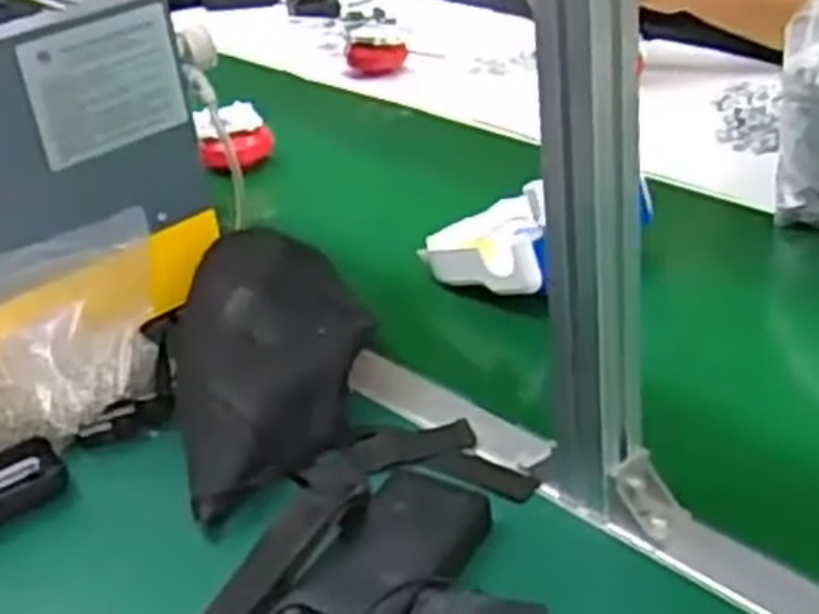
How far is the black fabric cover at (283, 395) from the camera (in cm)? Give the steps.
Opposite edges: (285, 233), (208, 528)
True size ≈ 23.4 cm
Size in the image = sqrt((285 - 208)^2 + (528 - 233)^2) = 305 px
Focal length ≈ 1100 px
Depth = focal length * true size / size in the image = 1100 * 23.4 / 305 = 84.4 cm
